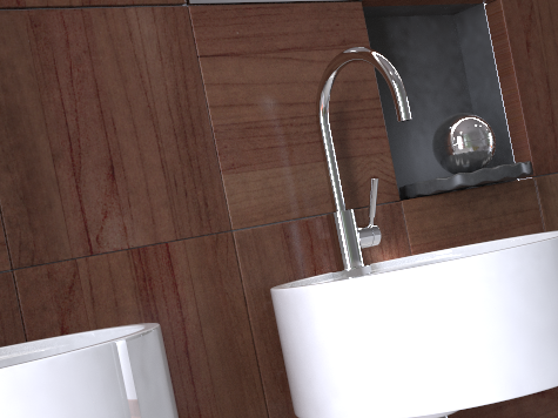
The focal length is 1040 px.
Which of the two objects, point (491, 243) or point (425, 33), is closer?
point (491, 243)

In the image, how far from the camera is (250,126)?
1487 millimetres

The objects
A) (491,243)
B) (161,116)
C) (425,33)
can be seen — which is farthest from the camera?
(425,33)

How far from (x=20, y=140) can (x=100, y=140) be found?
106 mm

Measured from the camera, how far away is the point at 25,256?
1275 mm

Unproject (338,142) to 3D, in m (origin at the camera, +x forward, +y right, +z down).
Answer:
(1.57, 0.09, -0.10)

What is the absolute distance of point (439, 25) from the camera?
189 centimetres

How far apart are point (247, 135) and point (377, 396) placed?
1.53 ft

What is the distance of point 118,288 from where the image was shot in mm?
1338

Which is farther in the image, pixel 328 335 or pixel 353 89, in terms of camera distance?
pixel 353 89

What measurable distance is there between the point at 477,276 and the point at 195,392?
434mm

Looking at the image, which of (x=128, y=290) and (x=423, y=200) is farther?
(x=423, y=200)

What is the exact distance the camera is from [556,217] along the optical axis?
1.83m

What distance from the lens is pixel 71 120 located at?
1335 millimetres

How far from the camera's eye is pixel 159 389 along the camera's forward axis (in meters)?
0.95

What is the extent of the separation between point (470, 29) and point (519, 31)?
94mm

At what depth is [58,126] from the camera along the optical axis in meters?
1.32

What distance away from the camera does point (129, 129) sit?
54.3 inches

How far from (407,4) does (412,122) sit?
0.68 ft

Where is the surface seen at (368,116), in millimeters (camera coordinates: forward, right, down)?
(1613, 138, -142)

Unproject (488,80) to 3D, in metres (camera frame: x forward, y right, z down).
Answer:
(1.87, 0.38, -0.23)

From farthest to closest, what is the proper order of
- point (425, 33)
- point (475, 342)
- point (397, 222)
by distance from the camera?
point (425, 33), point (397, 222), point (475, 342)

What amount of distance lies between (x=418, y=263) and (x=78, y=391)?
0.76 m
